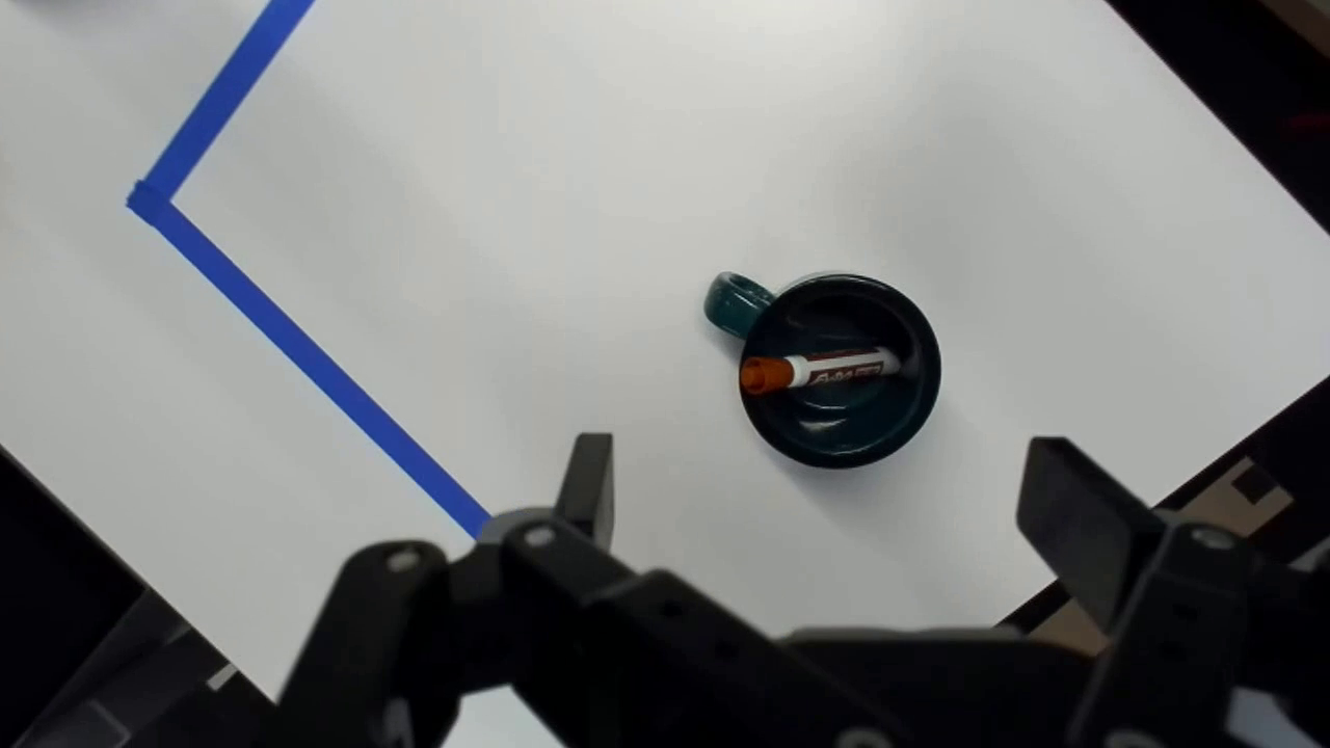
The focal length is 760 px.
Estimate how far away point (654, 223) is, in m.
0.490
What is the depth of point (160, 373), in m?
0.572
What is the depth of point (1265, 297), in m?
0.438
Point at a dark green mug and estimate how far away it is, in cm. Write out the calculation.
Location: (857, 429)
Opposite edges: (821, 466), (823, 274)
Size in pixels = sqrt((823 - 821)^2 + (466 - 274)^2) = 192 px
Actual size: about 10.3 cm
Distance = focal length * actual size / size in pixels = 760 * 10.3 / 192 = 40.8 cm
